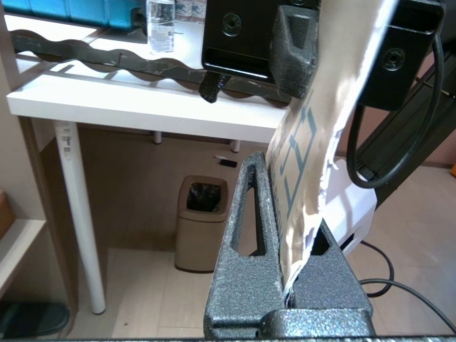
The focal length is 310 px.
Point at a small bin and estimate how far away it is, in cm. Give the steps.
Pixel: (204, 190)
Endpoints: (193, 272), (207, 177)
Apparent size = √((207 - 193)² + (272 - 177)²) = 96 px
Physical size ≈ 34.8 cm
Distance = focal length × physical size / apparent size = 310 × 34.8 / 96 = 112.4 cm
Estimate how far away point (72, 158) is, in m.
0.618
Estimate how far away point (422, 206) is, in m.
1.787
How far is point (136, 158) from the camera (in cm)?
161.4
